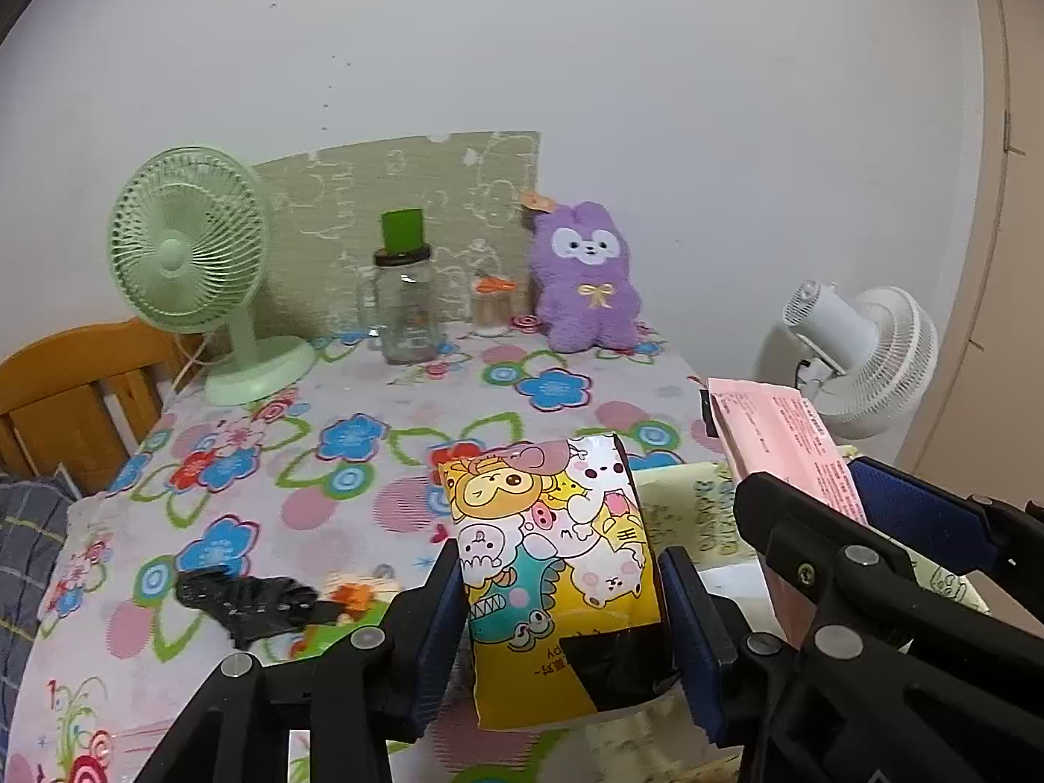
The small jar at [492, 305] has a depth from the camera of 59 cm.
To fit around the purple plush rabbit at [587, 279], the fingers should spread 12 cm.
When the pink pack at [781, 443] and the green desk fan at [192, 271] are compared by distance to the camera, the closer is the pink pack.
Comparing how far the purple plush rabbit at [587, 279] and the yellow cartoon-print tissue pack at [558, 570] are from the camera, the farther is the purple plush rabbit.
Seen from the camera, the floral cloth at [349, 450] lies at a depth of 40 cm.
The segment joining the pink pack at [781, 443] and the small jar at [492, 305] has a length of 52 cm.
